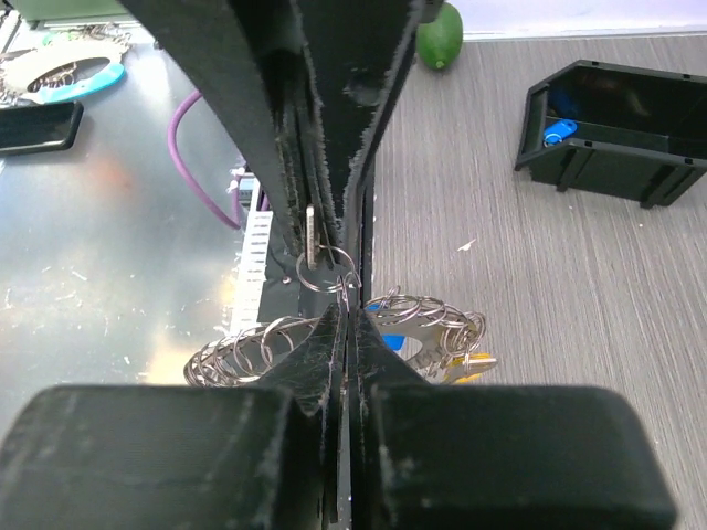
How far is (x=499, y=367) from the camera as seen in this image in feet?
1.32

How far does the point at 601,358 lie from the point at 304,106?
15.96 inches

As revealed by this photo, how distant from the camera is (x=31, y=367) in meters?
0.43

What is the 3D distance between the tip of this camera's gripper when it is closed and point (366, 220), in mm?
338

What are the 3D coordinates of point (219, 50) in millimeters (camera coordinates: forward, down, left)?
(79, -40, 25)

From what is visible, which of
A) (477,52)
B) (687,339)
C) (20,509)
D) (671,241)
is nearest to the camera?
(20,509)

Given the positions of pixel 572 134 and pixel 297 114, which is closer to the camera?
pixel 297 114

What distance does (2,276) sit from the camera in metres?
0.48

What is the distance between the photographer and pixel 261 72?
0.09m

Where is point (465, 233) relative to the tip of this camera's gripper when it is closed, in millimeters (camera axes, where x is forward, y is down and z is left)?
(314, -51, -121)

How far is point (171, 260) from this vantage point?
1.551ft

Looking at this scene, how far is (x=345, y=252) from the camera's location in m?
0.14

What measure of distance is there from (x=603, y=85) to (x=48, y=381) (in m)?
0.65

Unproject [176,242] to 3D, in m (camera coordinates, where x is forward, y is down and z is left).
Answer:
(0.482, -0.025, 0.200)

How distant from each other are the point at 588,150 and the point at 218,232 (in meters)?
0.39

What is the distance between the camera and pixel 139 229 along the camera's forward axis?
0.49 m

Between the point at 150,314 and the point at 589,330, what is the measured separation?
17.24 inches

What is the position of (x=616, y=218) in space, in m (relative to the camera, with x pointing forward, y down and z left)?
(0.459, -0.050, -0.280)

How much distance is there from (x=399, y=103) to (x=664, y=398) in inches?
16.75

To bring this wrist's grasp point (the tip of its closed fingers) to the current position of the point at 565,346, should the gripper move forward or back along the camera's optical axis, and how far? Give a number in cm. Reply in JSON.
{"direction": "forward", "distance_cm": 25.7}

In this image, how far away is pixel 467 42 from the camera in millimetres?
588

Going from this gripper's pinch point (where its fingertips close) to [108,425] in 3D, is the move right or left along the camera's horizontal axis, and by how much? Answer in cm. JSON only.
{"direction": "left", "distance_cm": 1.6}

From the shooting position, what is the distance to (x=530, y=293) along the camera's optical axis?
0.43m

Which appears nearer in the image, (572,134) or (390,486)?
(390,486)

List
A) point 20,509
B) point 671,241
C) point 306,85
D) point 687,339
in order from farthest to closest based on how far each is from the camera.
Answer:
point 671,241 → point 687,339 → point 306,85 → point 20,509

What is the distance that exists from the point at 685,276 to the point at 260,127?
48.2cm

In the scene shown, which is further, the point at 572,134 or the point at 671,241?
the point at 572,134
